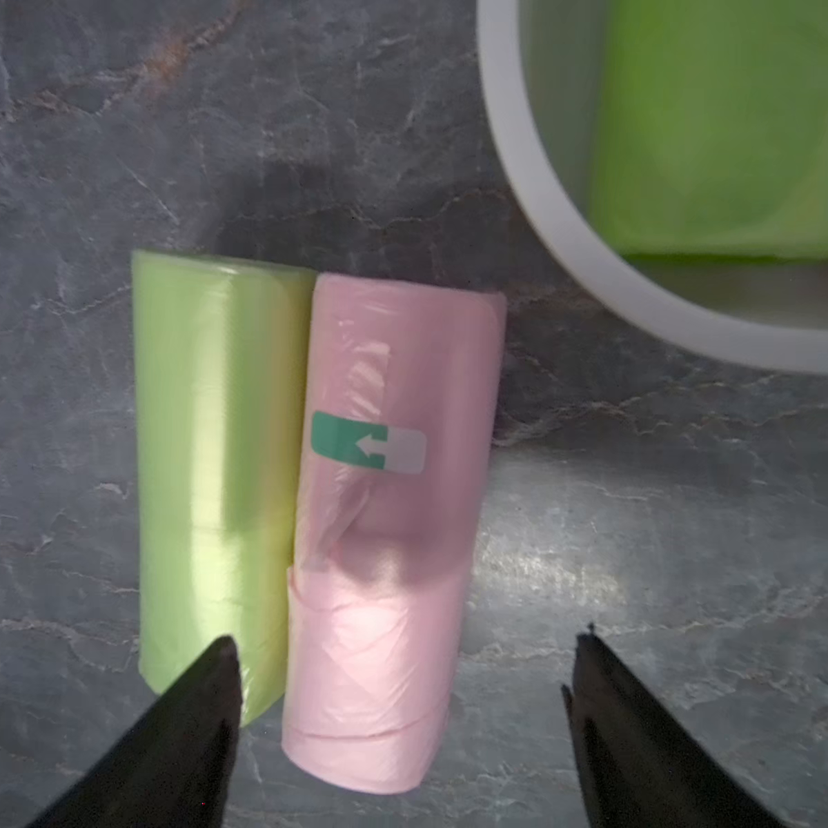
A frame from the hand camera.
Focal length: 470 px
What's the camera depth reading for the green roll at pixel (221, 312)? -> 11.0 cm
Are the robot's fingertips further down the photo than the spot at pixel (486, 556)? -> Yes
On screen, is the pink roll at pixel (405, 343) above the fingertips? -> Yes
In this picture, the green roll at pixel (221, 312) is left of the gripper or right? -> Left
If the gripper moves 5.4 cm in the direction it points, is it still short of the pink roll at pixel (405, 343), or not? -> No
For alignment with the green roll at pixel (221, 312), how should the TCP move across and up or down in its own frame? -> Left: 4.3 cm, then up: 5.7 cm
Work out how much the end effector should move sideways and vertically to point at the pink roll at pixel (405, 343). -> Right: 0.1 cm, then up: 5.2 cm
